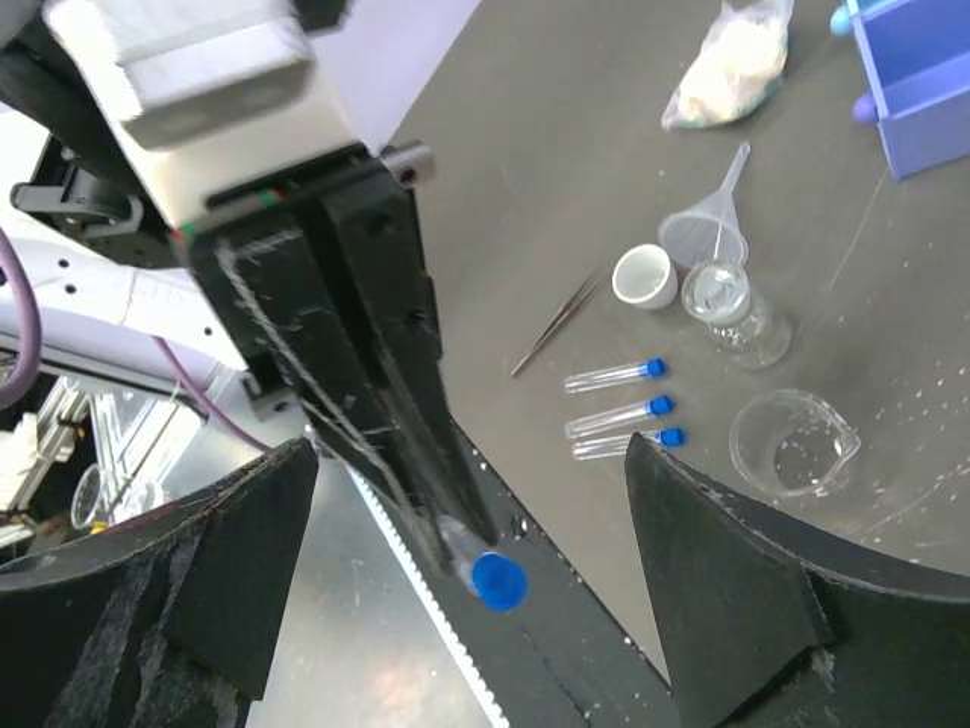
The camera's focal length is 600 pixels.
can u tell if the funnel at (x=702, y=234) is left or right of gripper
Right
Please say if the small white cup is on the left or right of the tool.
Right
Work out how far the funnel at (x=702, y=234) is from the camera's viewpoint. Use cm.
42.1 centimeters
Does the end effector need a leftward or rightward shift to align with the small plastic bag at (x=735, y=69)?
Right
